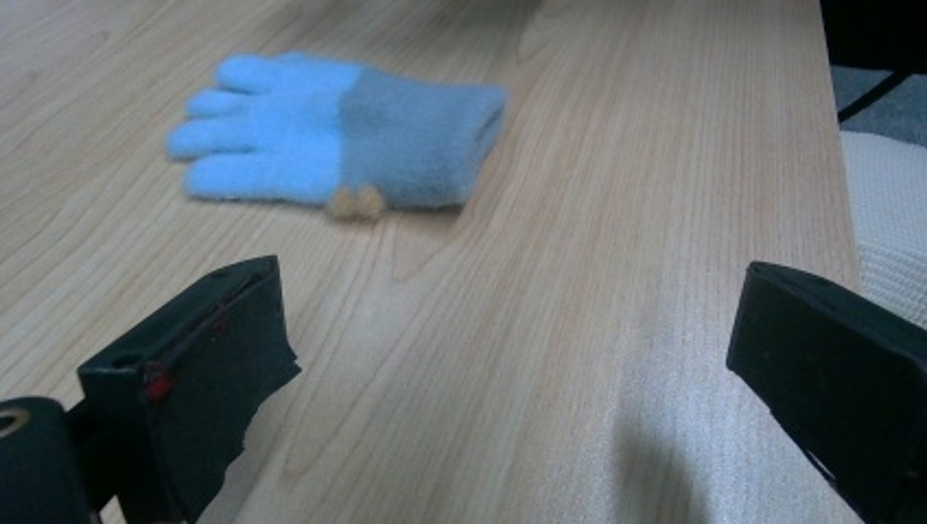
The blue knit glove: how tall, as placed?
0.7 inches.
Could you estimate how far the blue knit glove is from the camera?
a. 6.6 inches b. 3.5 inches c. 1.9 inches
a.
